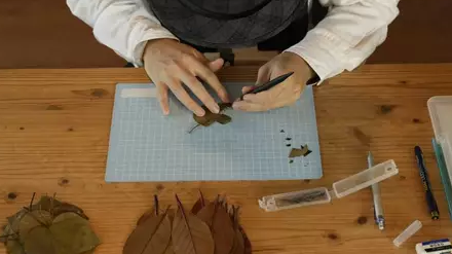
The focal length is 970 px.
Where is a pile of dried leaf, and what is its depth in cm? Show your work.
Pixel: (190, 244)
Edge pixels: (126, 241), (250, 247)
Apparent span = sqrt((250 - 126)^2 + (247 - 241)^2) = 124 px
Physical span ≈ 16.3 cm
Depth = focal length * physical span / apparent span = 970 * 16.3 / 124 = 127.5 cm
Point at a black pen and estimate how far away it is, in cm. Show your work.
Pixel: (426, 183)
Edge pixels: (416, 146), (436, 218)
Apparent span = sqrt((436 - 416)^2 + (218 - 146)^2) = 75 px
Physical span ≈ 10.3 cm
Depth = focal length * physical span / apparent span = 970 * 10.3 / 75 = 133.2 cm
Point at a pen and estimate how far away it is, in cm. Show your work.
Pixel: (376, 197)
Edge pixels: (369, 151), (381, 229)
Apparent span = sqrt((381 - 369)^2 + (229 - 151)^2) = 79 px
Physical span ≈ 10.8 cm
Depth = focal length * physical span / apparent span = 970 * 10.8 / 79 = 132.6 cm
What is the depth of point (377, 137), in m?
1.422
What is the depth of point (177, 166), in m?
1.376
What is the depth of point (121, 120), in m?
1.428
